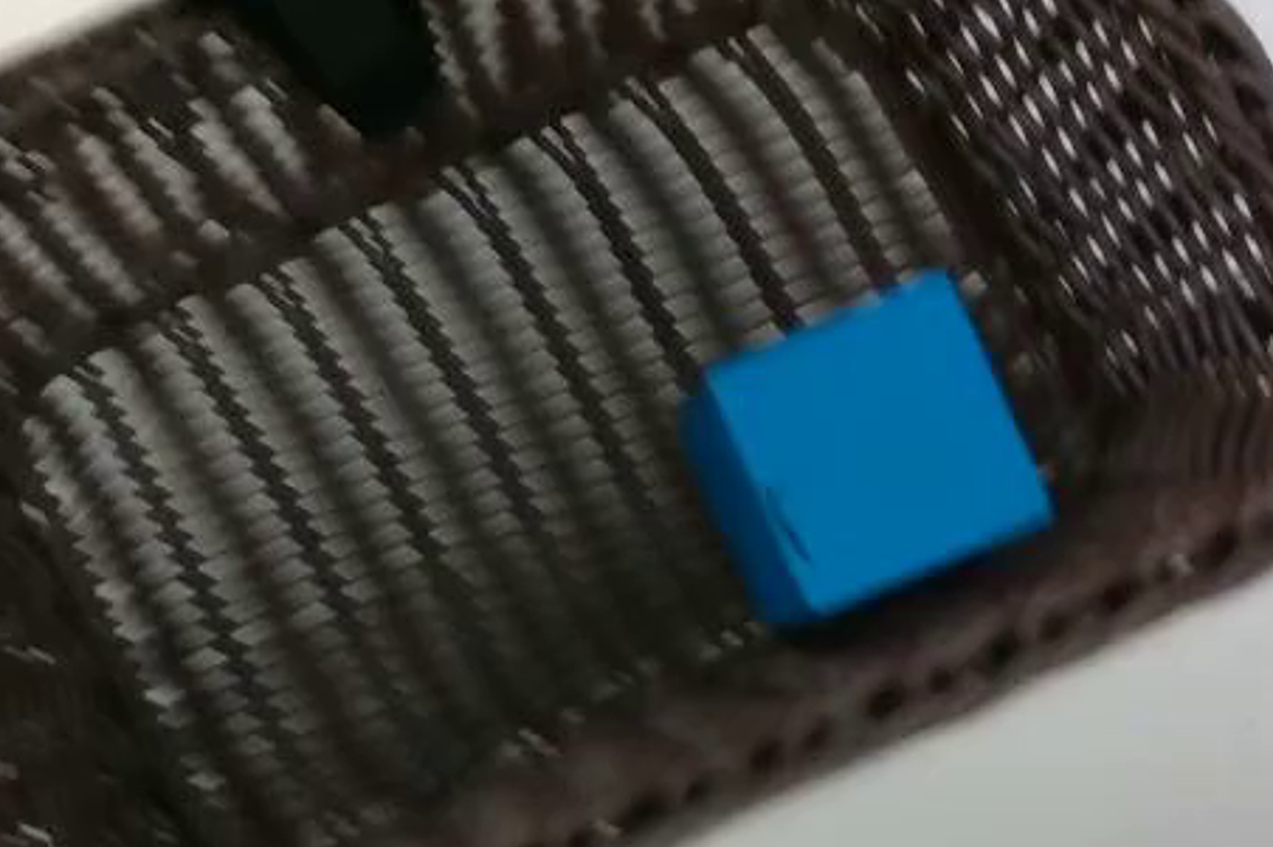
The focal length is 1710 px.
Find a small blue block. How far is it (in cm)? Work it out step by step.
Location: (860, 454)
Edges: (805, 330), (913, 581)
Size in the image = √((913 - 805)² + (581 - 330)²) = 273 px
Physical size ≈ 6.0 cm
Distance from the camera = focal length × physical size / size in the image = 1710 × 6.0 / 273 = 37.6 cm
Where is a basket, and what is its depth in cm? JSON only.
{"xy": [215, 440], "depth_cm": 47.7}
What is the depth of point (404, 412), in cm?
47.5
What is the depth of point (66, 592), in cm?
46.3
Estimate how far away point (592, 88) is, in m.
0.480
